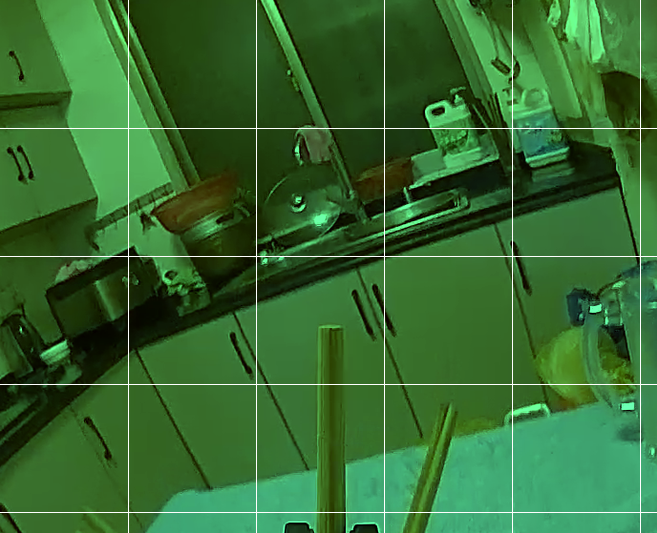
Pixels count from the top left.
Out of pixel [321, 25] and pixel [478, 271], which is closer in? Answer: Pixel [478, 271].
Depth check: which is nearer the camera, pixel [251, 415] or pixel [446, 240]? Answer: Pixel [446, 240].
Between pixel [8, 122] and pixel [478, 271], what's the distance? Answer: 161 cm.
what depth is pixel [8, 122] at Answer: 180 cm.
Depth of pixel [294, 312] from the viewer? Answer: 157 cm.
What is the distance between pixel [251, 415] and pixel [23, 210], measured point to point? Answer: 102 cm.
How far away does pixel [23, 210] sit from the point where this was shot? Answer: 176 cm.
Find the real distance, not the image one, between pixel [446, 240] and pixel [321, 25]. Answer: 102 cm.
